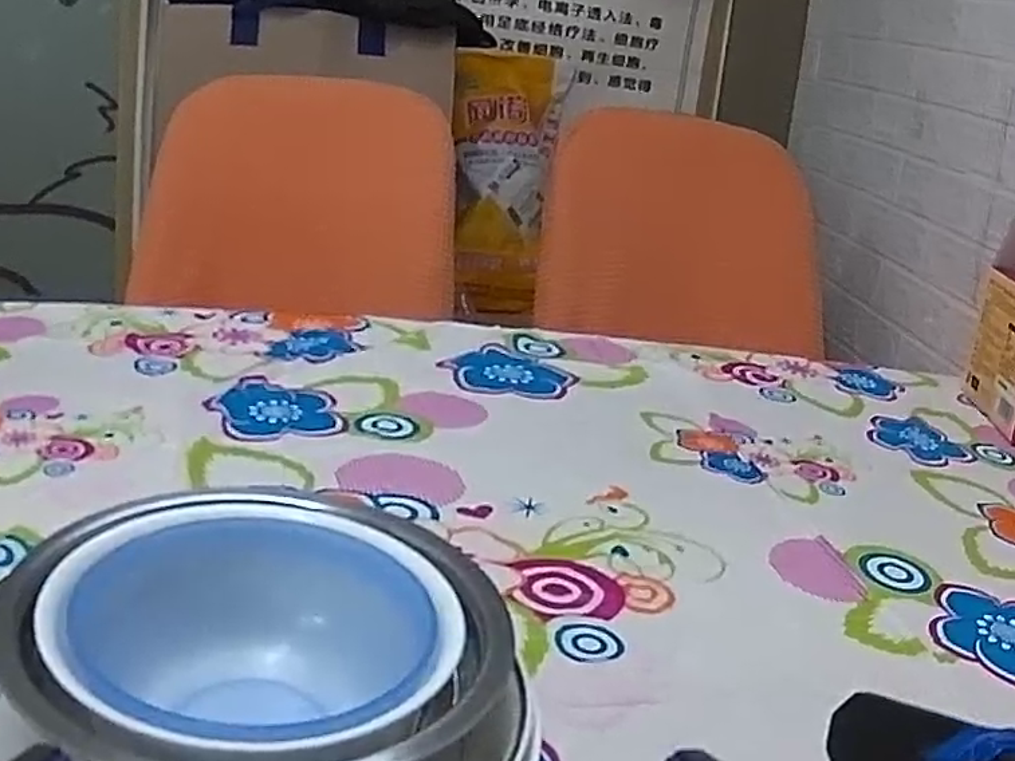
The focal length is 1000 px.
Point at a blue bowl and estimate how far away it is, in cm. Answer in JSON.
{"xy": [256, 622], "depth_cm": 30.6}
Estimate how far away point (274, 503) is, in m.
0.315
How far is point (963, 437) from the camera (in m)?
0.629
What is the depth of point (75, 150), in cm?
154.3
